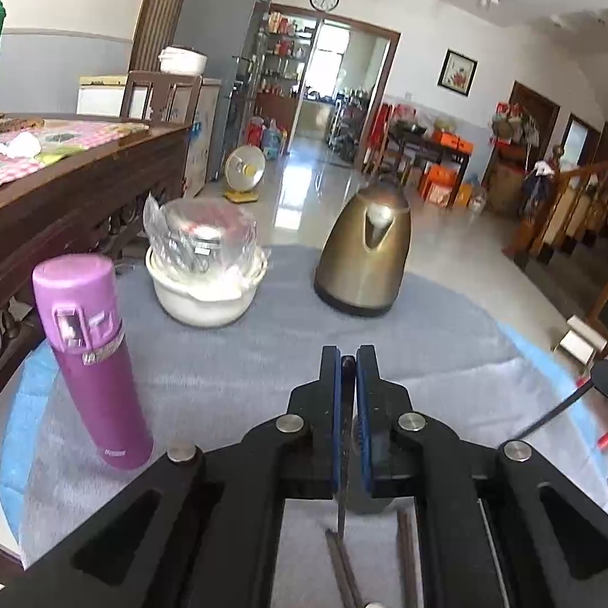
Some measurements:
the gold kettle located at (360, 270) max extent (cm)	22.7
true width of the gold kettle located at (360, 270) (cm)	13.4
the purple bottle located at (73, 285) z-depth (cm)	15.3
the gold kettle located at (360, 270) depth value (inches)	22.0
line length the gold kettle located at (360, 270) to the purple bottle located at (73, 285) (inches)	17.5
